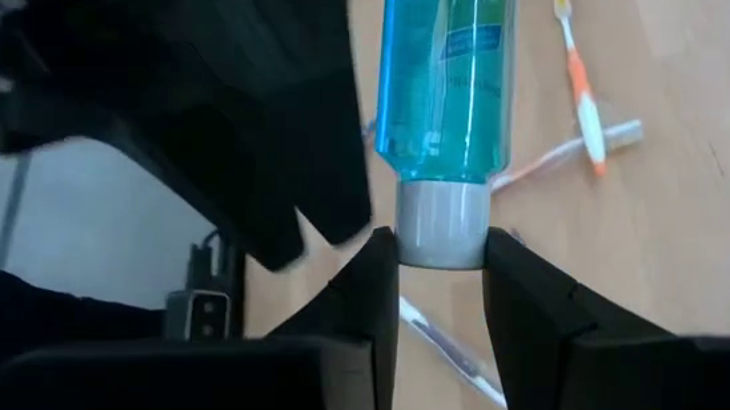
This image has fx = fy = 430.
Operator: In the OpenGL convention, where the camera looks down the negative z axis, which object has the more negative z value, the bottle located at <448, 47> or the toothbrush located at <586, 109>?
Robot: The toothbrush.
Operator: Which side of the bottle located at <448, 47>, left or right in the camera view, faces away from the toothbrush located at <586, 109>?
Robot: Left.
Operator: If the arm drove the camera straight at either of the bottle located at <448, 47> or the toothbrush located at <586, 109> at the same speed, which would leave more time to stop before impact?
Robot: The toothbrush.
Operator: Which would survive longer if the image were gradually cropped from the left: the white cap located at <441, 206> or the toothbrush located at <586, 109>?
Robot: The toothbrush.
